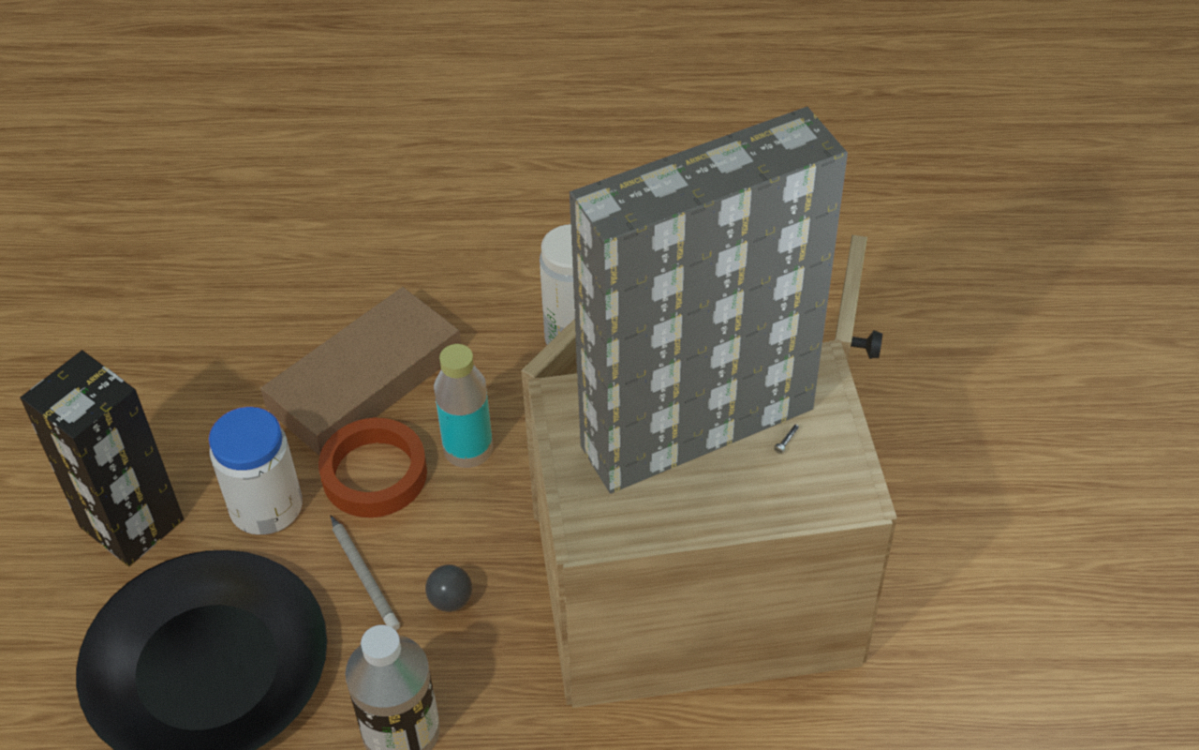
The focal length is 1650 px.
Distance of the pen near x=364, y=575 from the lens? Round it.
1.5 metres
how far away is the box near x=104, y=456 from the camera in this shot
Round it.
1.4 metres
How far off is the jar near x=255, y=471 from whoever took this picture? Round it.
1.5 metres
Guess how far the surface at x=353, y=352 is from the lens. Round it.
1.7 metres
If I'm looking through this camera, how far away is the surface at x=996, y=412? Round it.
1.6 metres
